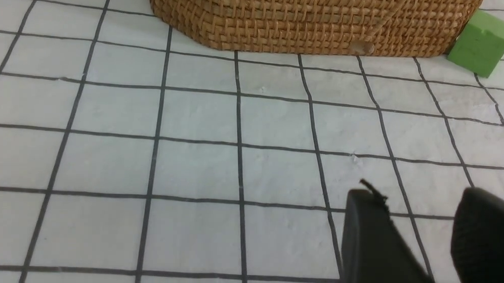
To pick up the green cube, how wide is it across? Answer in a sentence. For the green cube, the width is 35 millimetres.
